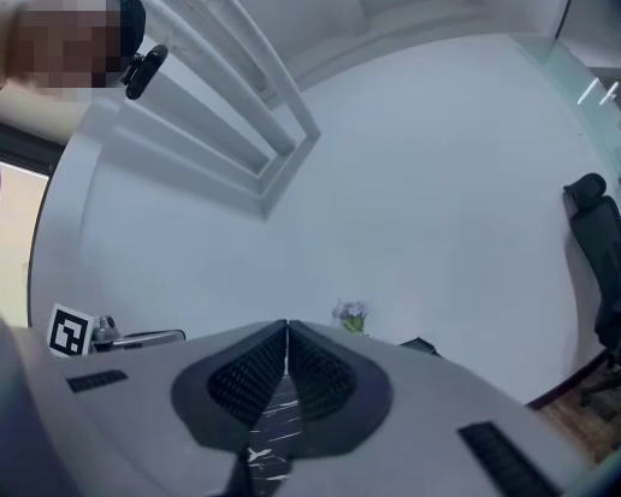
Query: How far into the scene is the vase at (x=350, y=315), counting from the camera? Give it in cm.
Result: Close to 78.0 centimetres.
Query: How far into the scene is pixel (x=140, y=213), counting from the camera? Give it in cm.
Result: Close to 44.0 centimetres.
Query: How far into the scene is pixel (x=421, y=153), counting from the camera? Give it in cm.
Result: Close to 81.4 centimetres.
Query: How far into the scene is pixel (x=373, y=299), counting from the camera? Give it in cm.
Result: Close to 86.5 centimetres.
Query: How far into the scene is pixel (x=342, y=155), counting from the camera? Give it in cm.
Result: Close to 97.7 centimetres.
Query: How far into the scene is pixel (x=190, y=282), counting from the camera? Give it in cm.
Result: Close to 57.7 centimetres.
